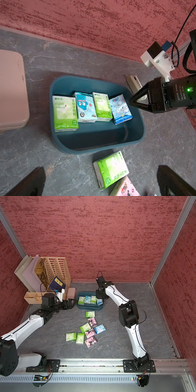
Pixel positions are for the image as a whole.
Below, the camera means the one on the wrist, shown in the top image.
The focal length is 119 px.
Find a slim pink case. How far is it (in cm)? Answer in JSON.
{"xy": [3, 87], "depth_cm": 22.5}
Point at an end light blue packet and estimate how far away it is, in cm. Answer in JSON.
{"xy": [120, 109], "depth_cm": 35.2}
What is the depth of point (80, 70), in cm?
39.0
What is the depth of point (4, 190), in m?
0.188
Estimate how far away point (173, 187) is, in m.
0.075
